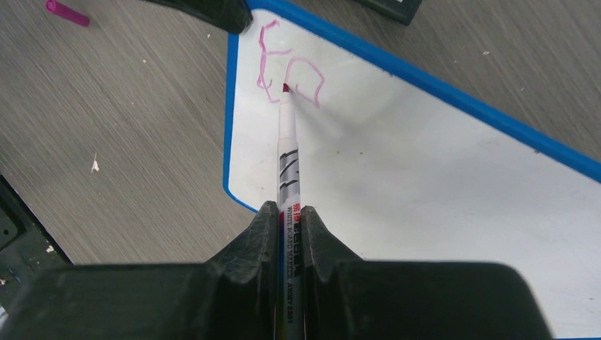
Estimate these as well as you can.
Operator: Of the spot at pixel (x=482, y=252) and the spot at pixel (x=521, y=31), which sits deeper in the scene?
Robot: the spot at pixel (x=521, y=31)
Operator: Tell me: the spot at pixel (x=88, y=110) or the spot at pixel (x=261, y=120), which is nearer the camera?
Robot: the spot at pixel (x=261, y=120)
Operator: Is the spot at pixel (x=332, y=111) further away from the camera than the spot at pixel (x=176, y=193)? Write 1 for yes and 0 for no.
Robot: 0
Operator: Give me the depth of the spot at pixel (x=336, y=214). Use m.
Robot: roughly 0.234 metres
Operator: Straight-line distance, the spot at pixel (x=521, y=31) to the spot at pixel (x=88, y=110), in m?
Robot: roughly 0.440 metres
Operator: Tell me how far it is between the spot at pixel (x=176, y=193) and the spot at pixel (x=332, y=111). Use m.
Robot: roughly 0.234 metres
